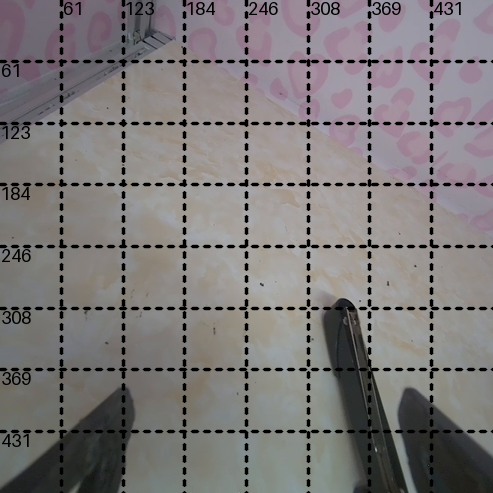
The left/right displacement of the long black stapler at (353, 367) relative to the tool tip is 0.081 m to the right.
